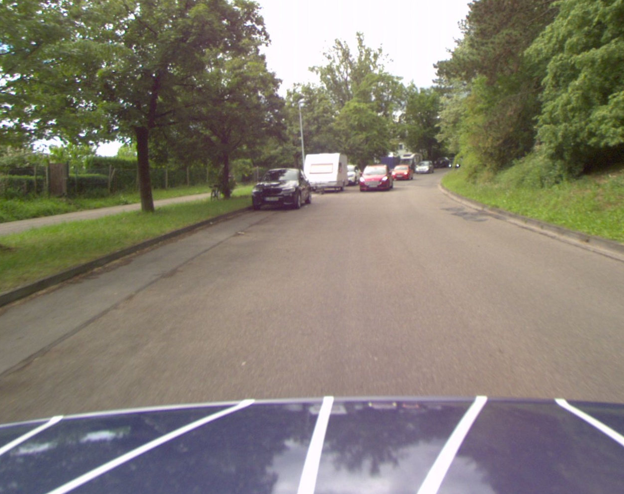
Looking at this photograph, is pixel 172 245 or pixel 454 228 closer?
pixel 172 245

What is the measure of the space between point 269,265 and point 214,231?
5.10 m

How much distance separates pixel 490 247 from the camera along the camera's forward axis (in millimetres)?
10201

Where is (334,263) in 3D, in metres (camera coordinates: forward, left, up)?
(9.22, -0.46, -0.29)

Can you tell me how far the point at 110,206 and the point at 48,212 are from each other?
4.21m

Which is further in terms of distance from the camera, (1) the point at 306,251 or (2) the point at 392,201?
(2) the point at 392,201

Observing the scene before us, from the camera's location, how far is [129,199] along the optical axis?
82.4ft

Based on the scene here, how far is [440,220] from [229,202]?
30.8 ft

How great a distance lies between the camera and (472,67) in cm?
1775

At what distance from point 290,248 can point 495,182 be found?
14007 mm

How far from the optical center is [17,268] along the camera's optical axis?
790 cm

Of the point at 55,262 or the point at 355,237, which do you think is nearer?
the point at 55,262

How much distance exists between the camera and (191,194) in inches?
1265

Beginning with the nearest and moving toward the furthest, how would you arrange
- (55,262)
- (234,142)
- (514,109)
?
(55,262) < (514,109) < (234,142)

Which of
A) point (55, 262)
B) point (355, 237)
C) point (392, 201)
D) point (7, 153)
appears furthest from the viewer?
point (392, 201)

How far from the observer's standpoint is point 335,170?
27540mm

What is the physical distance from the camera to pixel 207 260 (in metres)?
8.91

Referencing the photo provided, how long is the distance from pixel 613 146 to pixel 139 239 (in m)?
11.2

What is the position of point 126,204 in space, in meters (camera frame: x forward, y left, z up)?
(24.51, 9.84, 2.37)

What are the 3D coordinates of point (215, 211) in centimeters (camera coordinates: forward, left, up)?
(1668, 351, 136)

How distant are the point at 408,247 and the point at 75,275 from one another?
22.4 feet

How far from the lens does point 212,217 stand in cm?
1451

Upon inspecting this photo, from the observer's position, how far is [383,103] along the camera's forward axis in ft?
210
